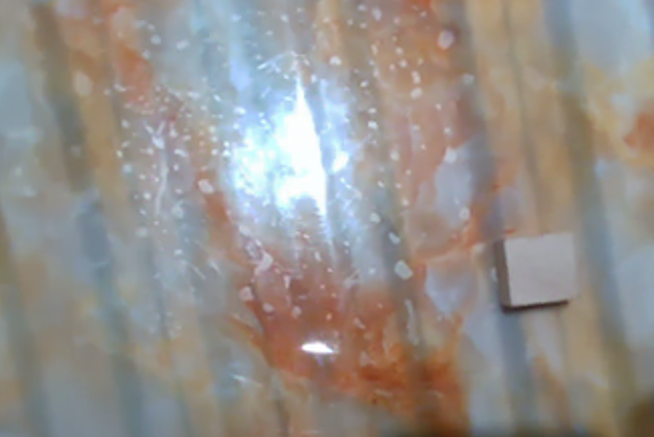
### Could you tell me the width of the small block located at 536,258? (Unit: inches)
about 1.3 in

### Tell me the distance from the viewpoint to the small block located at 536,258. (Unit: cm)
about 39.2 cm

